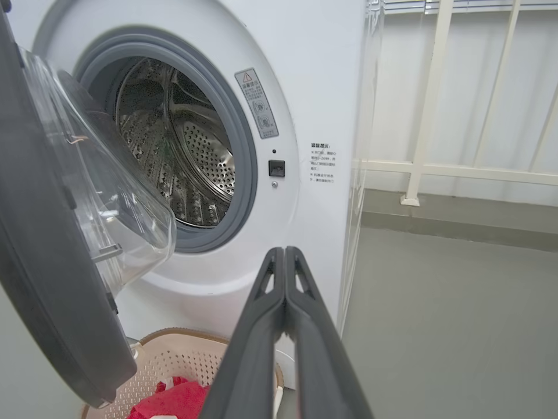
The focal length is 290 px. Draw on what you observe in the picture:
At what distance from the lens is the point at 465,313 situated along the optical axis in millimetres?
715

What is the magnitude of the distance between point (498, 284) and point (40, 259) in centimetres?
101.5

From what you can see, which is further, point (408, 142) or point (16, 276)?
point (408, 142)

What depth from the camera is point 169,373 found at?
552 mm

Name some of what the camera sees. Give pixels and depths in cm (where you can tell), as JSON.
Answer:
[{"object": "white railing", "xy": [483, 173], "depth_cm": 104.3}, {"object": "steel drum", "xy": [176, 162]}]

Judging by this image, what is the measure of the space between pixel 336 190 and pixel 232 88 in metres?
0.173

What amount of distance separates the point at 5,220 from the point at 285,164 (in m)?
0.277

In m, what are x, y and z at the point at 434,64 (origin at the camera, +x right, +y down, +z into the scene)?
(0.483, -0.453, 0.891)

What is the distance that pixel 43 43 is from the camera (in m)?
0.385

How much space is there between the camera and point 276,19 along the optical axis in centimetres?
27.9

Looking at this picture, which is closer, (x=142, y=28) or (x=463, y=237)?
(x=142, y=28)

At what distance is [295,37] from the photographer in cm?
28.2

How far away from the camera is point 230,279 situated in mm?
478

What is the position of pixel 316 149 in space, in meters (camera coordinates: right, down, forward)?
(0.041, -0.067, 0.324)

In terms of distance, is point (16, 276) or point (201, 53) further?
point (201, 53)

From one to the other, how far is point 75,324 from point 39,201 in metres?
0.075

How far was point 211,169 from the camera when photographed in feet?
2.330

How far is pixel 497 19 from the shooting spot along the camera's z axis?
865mm
